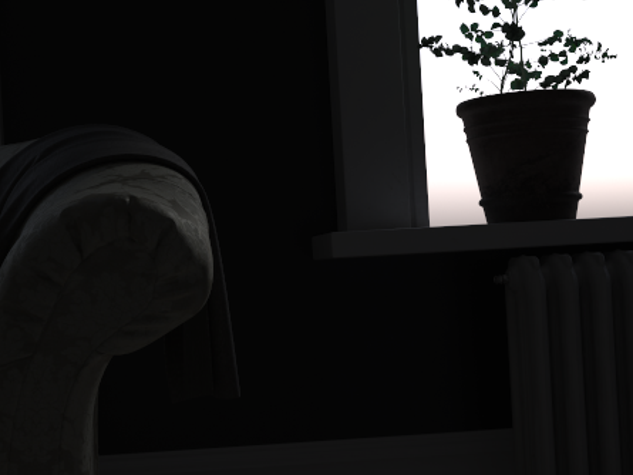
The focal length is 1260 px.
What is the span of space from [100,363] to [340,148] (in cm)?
177

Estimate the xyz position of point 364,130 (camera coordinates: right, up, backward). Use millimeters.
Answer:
(130, 295, -3524)

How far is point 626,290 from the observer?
3.40 m

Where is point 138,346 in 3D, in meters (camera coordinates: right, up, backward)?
(-0.27, -0.16, -1.89)

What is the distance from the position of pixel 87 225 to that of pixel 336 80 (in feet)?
5.87

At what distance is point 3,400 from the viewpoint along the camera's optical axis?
1.84 meters

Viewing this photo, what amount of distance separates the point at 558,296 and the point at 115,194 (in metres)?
1.83

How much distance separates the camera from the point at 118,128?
256cm

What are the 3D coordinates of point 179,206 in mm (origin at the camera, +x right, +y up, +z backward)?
(-217, 49, -1994)

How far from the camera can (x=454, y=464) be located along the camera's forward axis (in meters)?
3.65

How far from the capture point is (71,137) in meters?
2.44

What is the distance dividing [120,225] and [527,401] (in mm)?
1847

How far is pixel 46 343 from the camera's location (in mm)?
1848

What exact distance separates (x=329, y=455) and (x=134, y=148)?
1.57 meters

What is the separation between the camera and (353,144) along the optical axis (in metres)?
3.52

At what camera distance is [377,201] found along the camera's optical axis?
3524 millimetres

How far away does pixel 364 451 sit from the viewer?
11.9ft

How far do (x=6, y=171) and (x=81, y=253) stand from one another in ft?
2.36
